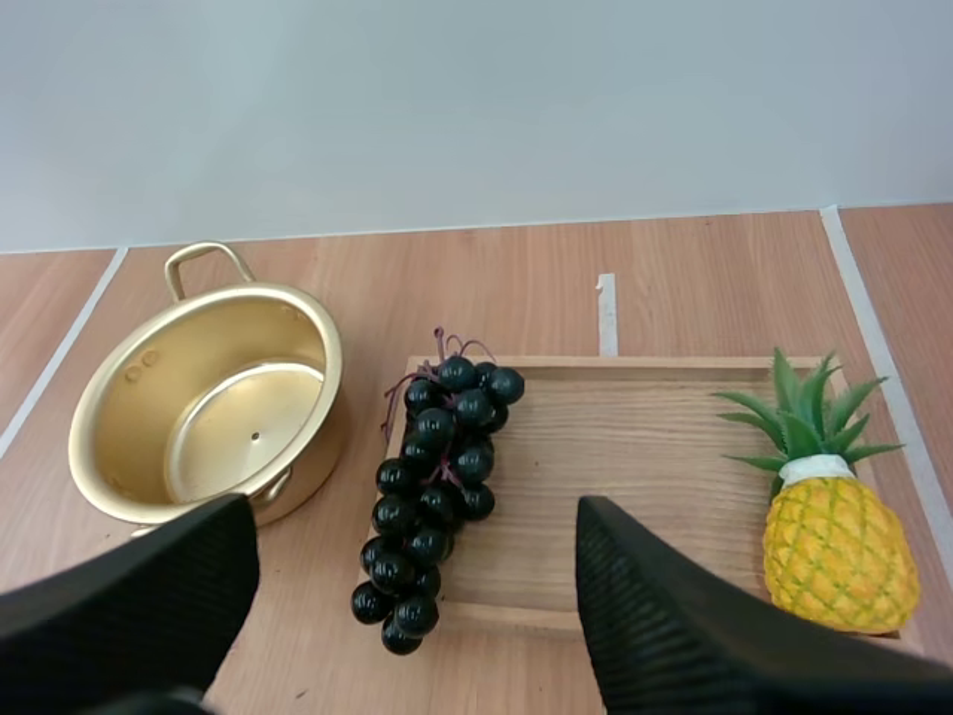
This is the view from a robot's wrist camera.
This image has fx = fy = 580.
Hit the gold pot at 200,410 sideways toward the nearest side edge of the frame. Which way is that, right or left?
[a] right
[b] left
[b] left
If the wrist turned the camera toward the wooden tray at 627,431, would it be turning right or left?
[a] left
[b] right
[b] right
